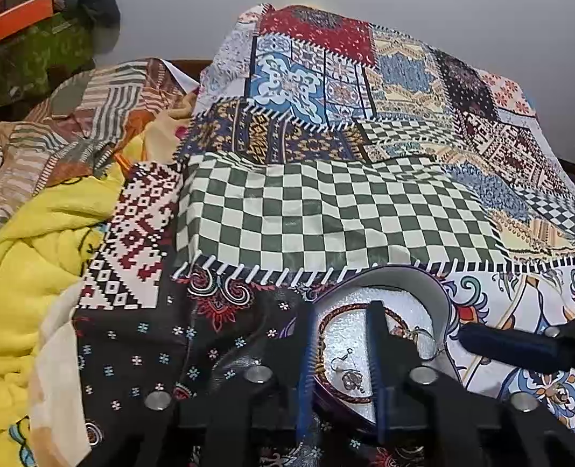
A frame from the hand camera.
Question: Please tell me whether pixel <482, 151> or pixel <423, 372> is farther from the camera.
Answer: pixel <482, 151>

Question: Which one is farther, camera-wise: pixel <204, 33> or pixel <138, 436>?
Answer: pixel <204, 33>

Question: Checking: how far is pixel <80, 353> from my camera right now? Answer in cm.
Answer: approximately 17.8 centimetres

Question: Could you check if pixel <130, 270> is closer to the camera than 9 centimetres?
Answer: no

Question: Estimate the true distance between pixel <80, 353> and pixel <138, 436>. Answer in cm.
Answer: approximately 16.3 centimetres

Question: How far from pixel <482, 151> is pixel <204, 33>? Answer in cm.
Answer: approximately 127.1 centimetres

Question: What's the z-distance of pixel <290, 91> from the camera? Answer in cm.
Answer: approximately 46.0 centimetres

